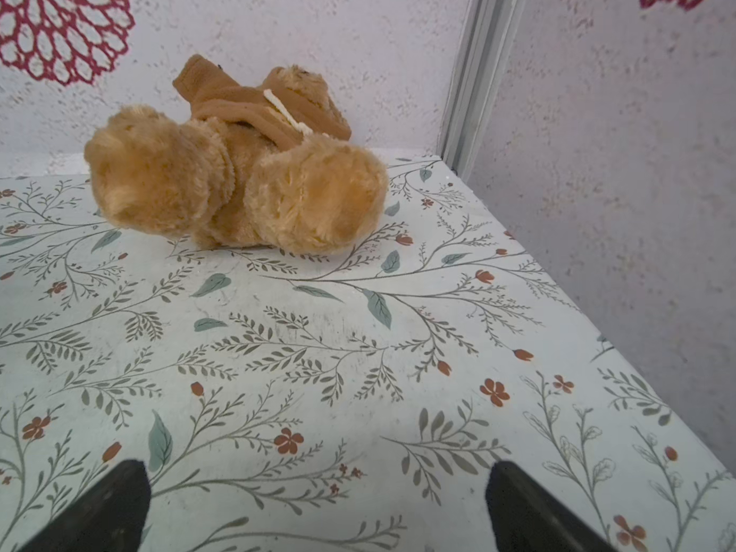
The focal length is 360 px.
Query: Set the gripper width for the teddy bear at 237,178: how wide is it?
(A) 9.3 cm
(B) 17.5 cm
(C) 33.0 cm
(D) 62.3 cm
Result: B
